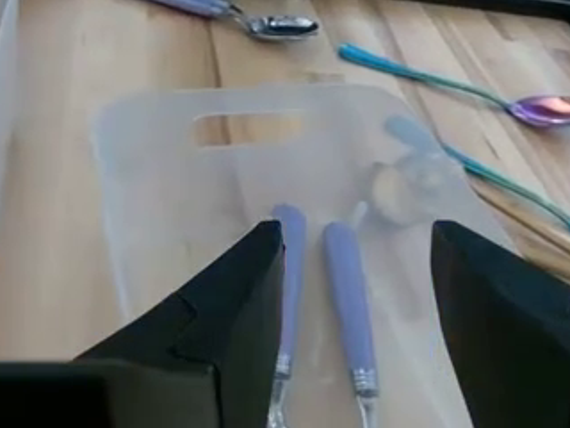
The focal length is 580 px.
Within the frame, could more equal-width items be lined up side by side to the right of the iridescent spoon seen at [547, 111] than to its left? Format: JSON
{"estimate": "no"}
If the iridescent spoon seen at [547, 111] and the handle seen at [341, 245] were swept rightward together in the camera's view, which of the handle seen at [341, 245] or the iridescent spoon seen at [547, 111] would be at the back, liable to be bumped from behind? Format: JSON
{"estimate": "the handle"}
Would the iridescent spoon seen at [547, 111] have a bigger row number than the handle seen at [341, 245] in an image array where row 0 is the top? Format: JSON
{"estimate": "no"}
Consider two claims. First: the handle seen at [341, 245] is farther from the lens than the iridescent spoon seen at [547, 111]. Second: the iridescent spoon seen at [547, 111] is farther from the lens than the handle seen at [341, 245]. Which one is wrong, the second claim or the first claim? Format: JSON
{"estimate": "the first claim"}
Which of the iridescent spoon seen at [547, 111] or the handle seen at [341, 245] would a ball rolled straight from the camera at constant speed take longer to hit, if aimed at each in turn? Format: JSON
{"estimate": "the iridescent spoon"}
